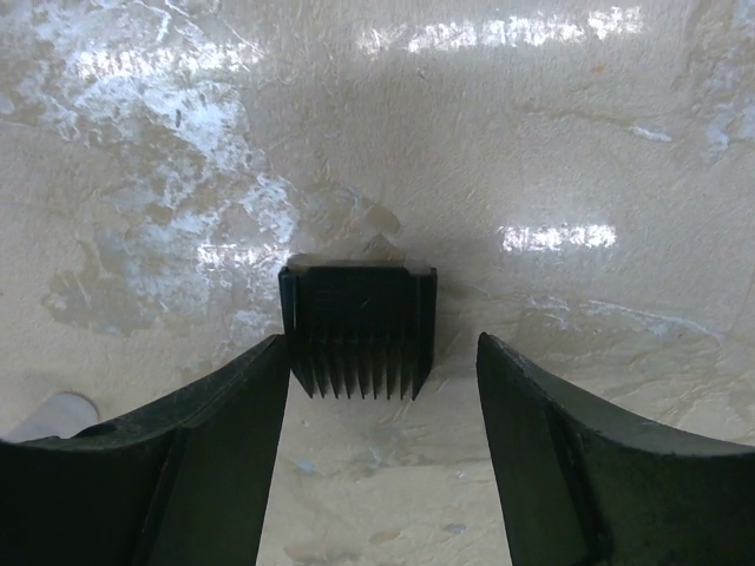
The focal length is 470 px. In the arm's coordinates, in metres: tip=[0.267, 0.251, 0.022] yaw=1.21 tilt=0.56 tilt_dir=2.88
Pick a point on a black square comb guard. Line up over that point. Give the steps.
Black square comb guard: pixel (358, 328)
Going straight down, the gripper lands at: (382, 346)
Error right in the image ≈ -0.008 m
Error up in the image ≈ 0.006 m
Image right, in the arm's axes = (cos(yaw), sin(yaw)) = (cos(1.21), sin(1.21)) = (0.353, 0.936)
Image up, in the arm's axes = (-sin(yaw), cos(yaw)) = (-0.936, 0.353)
Move = error right · image right + error up · image up = -0.008 · (0.353, 0.936) + 0.006 · (-0.936, 0.353) = (-0.008, -0.005) m
Target = tip + move = (0.267, 0.251) + (-0.008, -0.005) = (0.259, 0.246) m
Distance to move = √((-0.008)² + (-0.005)²) = 0.009 m
Lined up already (within 0.02 m)? 0.009 < 0.02, so yes
